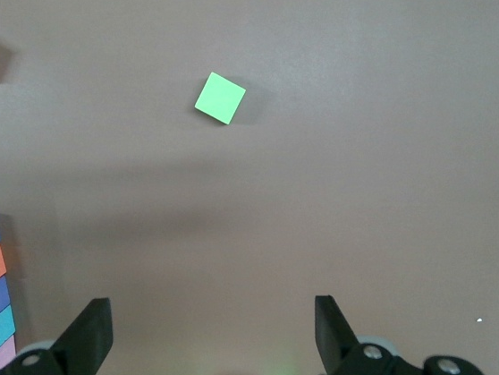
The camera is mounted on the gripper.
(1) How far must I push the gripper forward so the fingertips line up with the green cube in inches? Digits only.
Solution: 15.5
